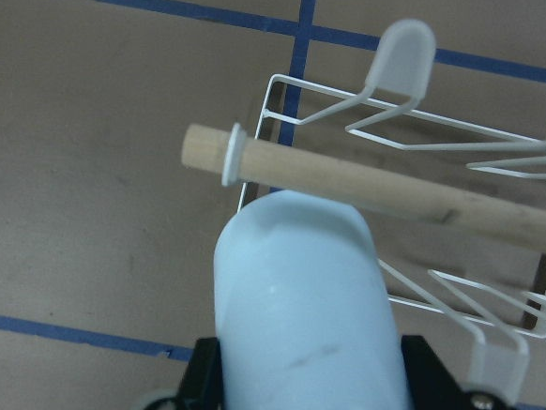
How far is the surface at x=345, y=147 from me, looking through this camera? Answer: 30.4 centimetres.
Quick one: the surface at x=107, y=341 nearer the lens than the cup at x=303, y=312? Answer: Nope.
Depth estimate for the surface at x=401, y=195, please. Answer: 13.1 centimetres.
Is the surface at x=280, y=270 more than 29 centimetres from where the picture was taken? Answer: Nope.
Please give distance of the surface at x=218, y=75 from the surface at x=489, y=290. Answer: 24.4 centimetres.
